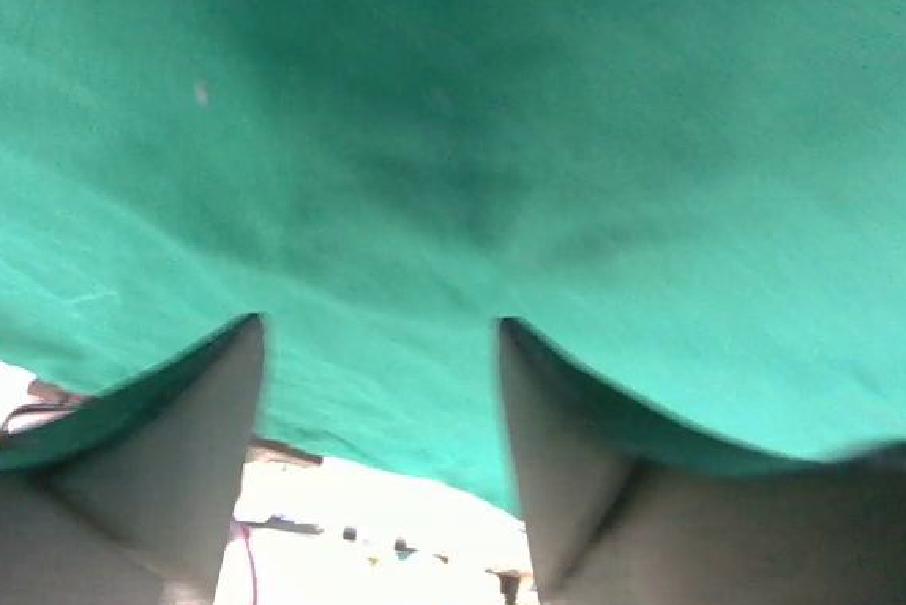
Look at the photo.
The gripper tips — how far from the cloth at 384,109?
a. 5.9 cm
b. 8.5 cm
c. 4.1 cm
Answer:
a.
